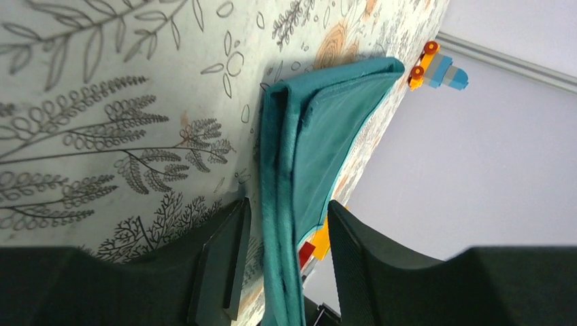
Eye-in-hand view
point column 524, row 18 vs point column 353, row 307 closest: point column 353, row 307
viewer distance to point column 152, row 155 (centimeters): 8.0
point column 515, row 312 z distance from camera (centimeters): 3.0
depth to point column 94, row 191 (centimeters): 6.9
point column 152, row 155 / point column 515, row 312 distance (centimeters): 8.1
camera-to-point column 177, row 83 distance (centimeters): 7.6
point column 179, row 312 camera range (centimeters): 6.2
